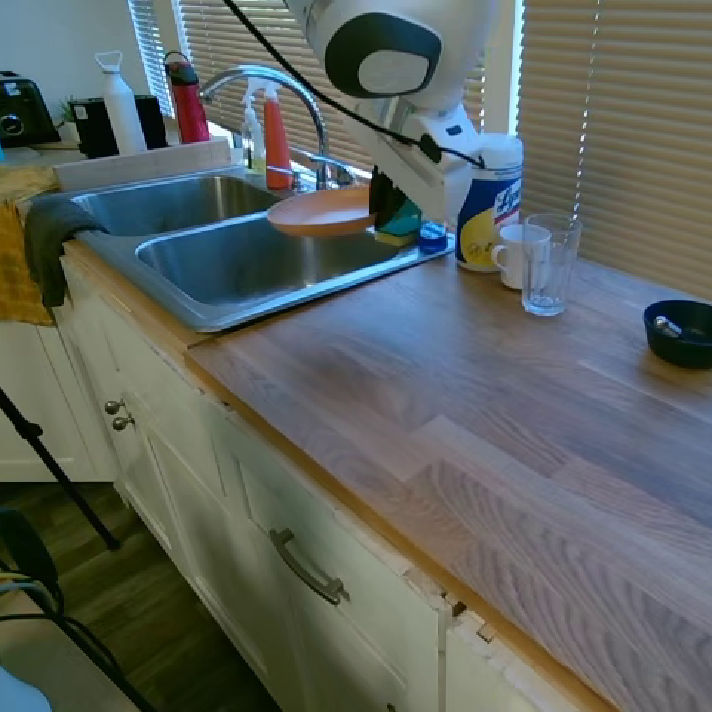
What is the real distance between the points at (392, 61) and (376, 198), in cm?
25.1
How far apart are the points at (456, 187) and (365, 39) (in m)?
0.194
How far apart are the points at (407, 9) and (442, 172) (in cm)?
16.5
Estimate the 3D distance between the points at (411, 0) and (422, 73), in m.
0.060
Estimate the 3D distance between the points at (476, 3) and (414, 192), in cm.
21.9
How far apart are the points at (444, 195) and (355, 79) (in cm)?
16.8
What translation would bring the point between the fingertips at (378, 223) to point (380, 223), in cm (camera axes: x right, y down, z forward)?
0.4, 0.5, -2.1
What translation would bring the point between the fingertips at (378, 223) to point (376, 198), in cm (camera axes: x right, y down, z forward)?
0.0, -2.4, -3.9
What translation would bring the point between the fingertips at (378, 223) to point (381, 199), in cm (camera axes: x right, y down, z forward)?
0.8, -2.2, -4.1
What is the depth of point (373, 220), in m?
0.793
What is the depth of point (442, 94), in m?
0.604
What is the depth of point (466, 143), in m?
0.642
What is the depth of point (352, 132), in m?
0.728
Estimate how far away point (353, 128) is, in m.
0.722
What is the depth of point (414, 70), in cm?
54.2
